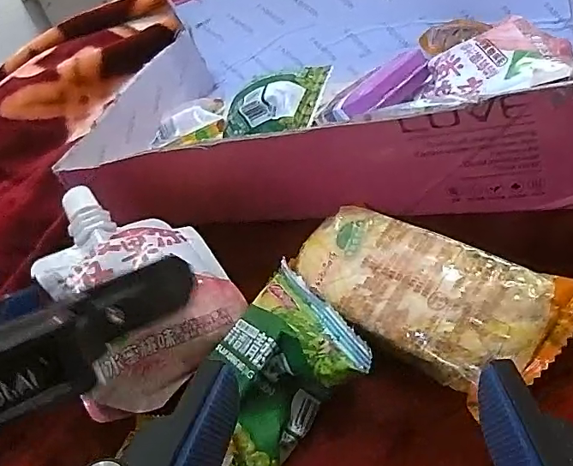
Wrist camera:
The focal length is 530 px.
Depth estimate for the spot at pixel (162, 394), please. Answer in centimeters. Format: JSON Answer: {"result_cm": 17.5}
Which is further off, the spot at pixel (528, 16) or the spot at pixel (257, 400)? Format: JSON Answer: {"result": "spot at pixel (528, 16)"}
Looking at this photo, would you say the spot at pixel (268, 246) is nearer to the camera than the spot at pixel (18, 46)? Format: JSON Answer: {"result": true}
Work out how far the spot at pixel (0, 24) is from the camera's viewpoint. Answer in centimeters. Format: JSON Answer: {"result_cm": 140.8}
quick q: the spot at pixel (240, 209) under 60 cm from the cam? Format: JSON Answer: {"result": true}
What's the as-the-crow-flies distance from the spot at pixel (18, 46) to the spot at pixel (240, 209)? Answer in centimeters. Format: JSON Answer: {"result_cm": 161.4}
